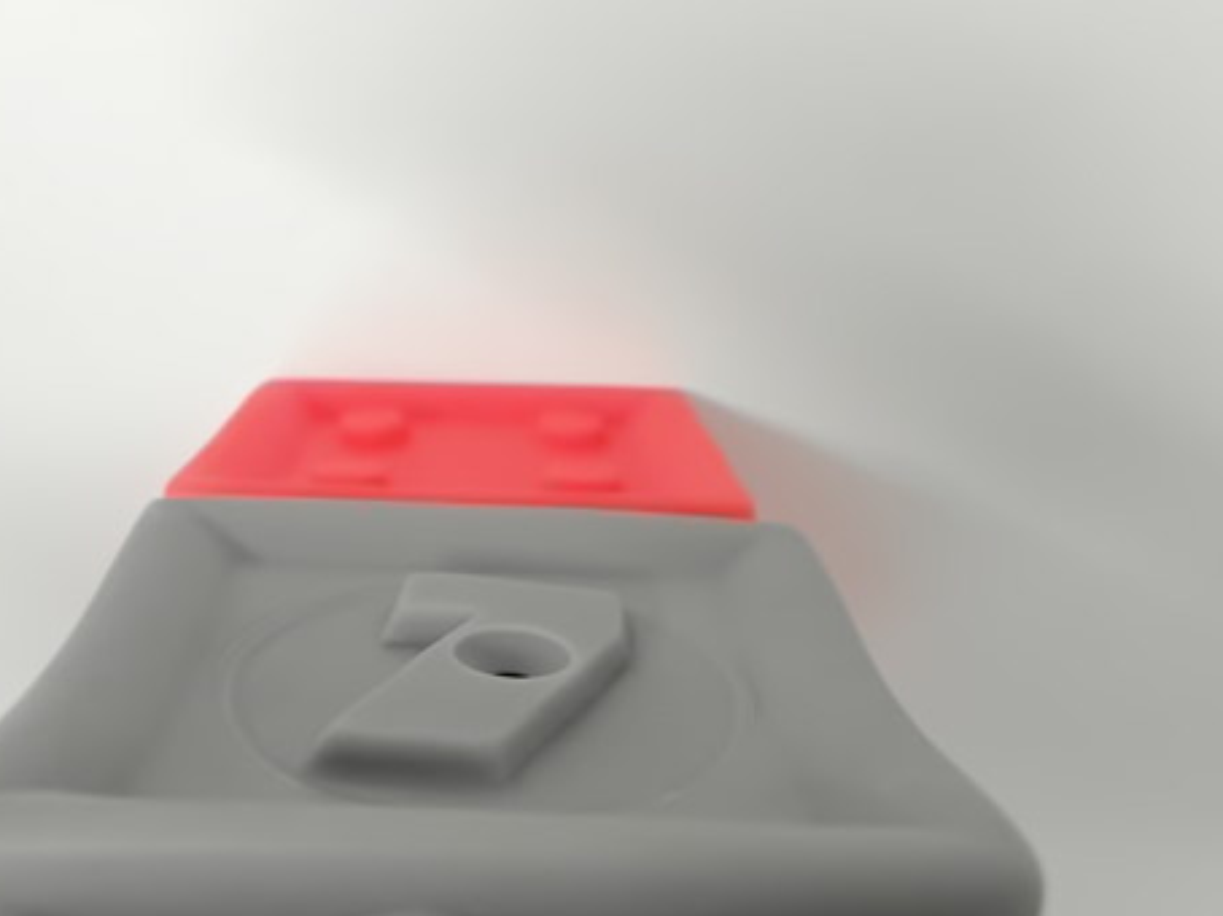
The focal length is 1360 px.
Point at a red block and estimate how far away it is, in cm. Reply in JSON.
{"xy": [356, 440], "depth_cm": 14.8}
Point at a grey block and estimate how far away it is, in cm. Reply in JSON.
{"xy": [405, 831], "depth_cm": 6.9}
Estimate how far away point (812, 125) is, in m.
0.163
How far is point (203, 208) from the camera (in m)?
0.166
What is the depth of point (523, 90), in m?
0.162
